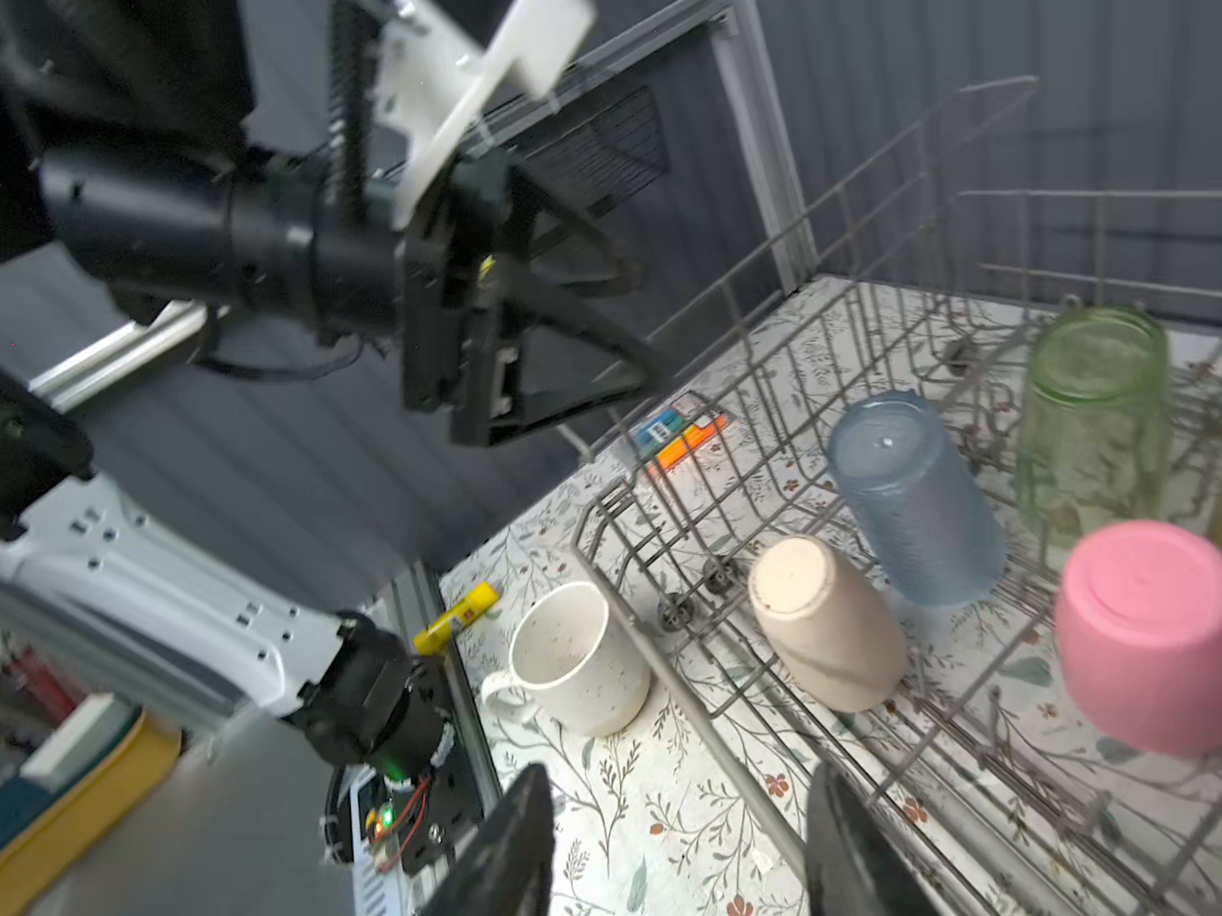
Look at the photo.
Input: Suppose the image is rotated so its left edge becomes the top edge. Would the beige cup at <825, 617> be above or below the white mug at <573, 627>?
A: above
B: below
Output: B
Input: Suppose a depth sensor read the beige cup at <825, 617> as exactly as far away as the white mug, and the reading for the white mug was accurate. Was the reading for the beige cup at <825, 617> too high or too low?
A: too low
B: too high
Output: B
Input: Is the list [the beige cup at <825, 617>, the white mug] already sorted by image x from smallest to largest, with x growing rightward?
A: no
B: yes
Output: A
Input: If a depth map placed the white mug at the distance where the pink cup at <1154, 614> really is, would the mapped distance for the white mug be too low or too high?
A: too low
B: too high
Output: A
